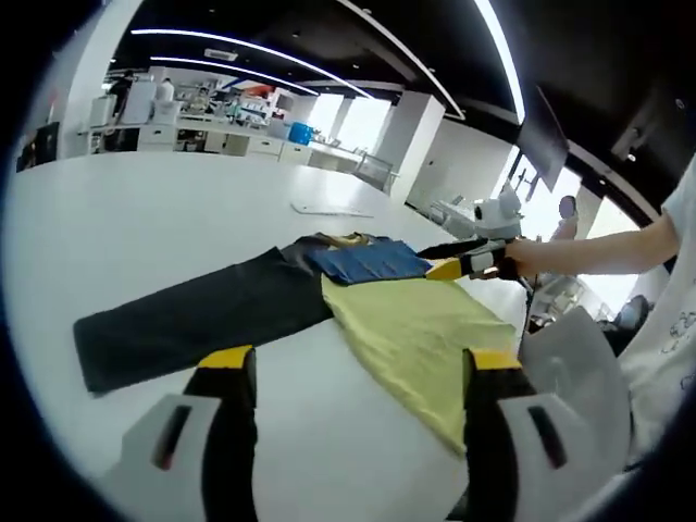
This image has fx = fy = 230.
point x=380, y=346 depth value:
0.266 m.
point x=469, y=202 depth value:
4.591 m.
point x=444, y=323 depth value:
0.361 m.
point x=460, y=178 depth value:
4.612 m.
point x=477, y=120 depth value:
3.977 m.
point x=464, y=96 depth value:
3.250 m.
